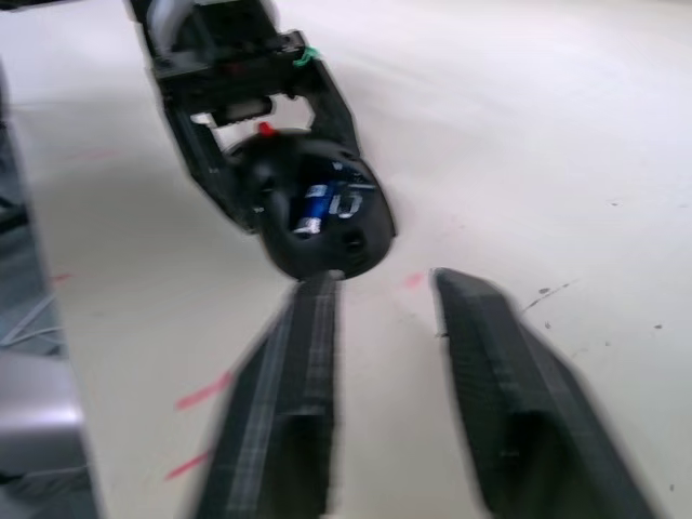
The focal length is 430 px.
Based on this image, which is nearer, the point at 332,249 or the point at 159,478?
the point at 159,478

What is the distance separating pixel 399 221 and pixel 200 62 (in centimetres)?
11.9

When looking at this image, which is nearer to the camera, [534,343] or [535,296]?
[534,343]

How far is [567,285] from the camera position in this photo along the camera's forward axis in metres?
0.17

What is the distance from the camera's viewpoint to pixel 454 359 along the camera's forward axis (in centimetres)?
8.7

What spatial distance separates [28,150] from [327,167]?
8.72 inches

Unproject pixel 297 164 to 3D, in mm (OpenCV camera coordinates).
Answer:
(-22, -40, 189)

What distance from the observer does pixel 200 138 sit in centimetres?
19.0

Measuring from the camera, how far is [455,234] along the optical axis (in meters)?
0.20

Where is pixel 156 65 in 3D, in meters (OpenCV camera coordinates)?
(-0.086, -0.086, 0.192)

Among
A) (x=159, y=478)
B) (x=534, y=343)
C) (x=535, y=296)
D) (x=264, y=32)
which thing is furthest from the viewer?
(x=264, y=32)

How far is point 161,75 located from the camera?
0.618 ft

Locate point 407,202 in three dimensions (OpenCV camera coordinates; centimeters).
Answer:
(3.0, -2.7, 21.6)

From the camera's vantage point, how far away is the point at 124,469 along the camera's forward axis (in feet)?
0.42

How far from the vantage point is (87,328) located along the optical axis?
0.552 feet

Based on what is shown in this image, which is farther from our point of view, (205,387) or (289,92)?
(289,92)

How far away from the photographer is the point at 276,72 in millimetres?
222

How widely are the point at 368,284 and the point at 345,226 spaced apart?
0.03m

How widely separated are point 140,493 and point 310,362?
95 millimetres

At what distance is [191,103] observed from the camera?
0.686 feet

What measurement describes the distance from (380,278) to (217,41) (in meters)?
0.13

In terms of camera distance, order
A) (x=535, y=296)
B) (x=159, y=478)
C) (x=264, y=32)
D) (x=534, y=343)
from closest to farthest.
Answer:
(x=534, y=343), (x=159, y=478), (x=535, y=296), (x=264, y=32)
